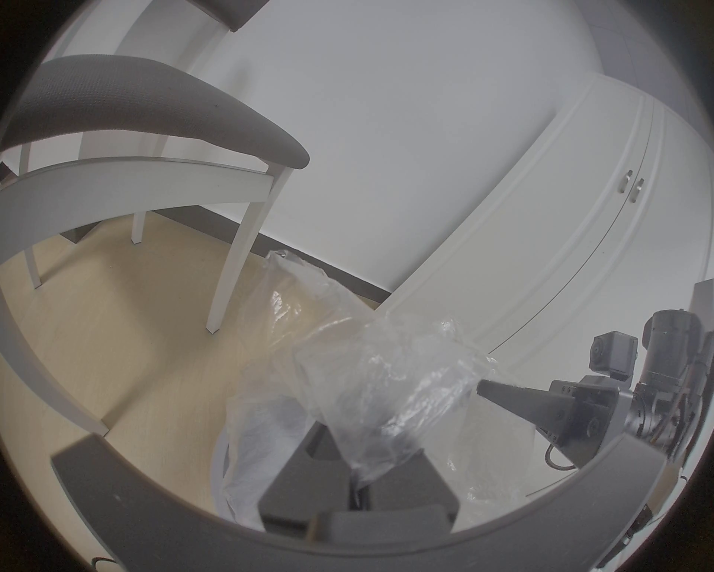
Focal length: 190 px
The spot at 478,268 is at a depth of 54.0 centimeters.
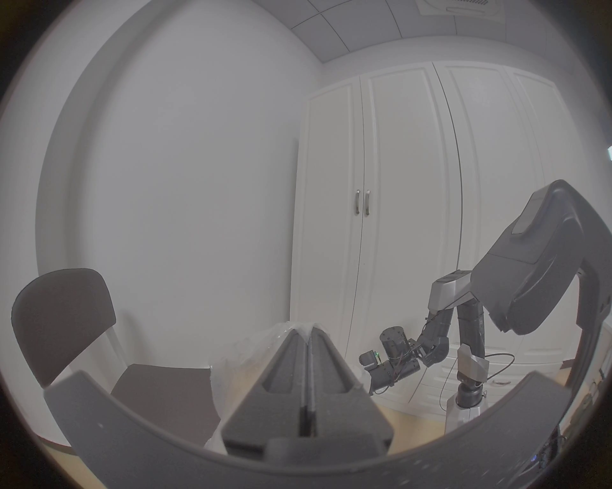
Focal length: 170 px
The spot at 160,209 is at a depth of 55.2 centimeters.
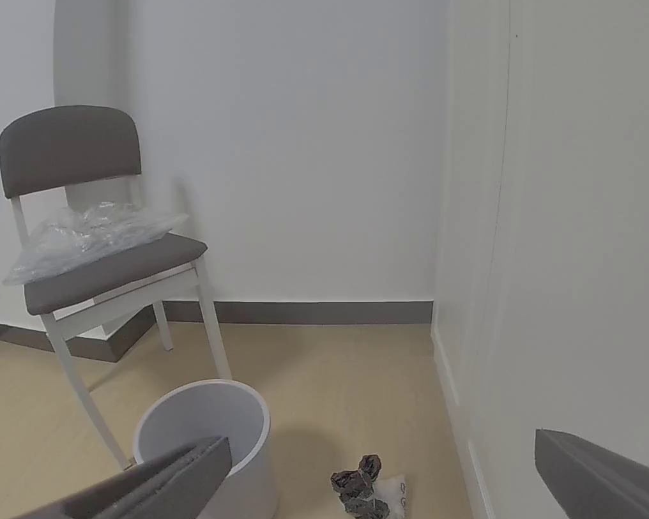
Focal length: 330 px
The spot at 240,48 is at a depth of 92.2 centimeters.
